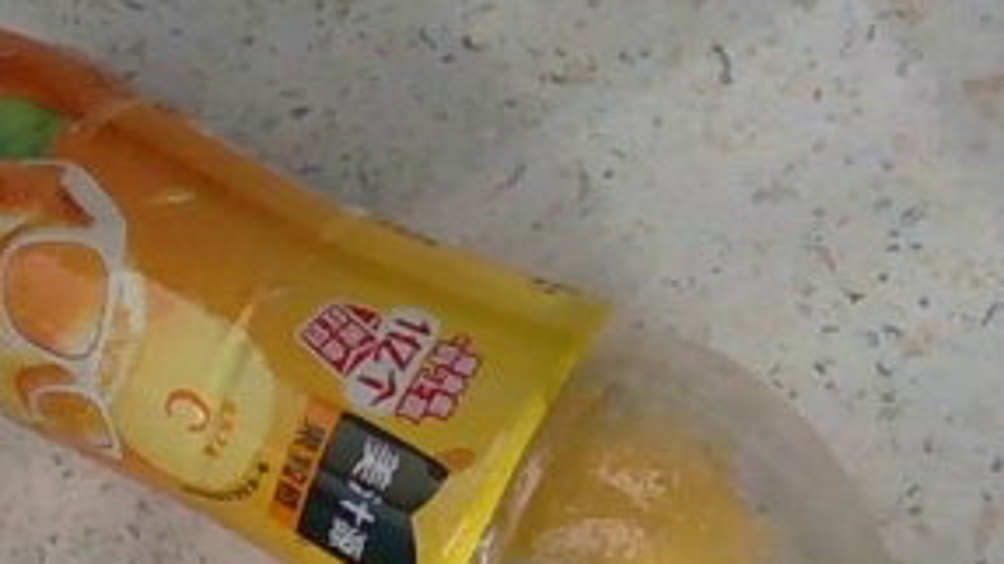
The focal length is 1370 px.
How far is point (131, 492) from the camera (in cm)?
26.8
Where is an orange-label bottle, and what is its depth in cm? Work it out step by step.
Pixel: (47, 239)
Edges: (107, 459), (260, 164)
Apparent size = sqrt((260 - 107)^2 + (459 - 164)^2) = 332 px
True size: about 5.2 cm
Distance = focal length * true size / apparent size = 1370 * 5.2 / 332 = 21.5 cm
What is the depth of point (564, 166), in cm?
25.3
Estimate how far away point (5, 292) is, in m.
0.21
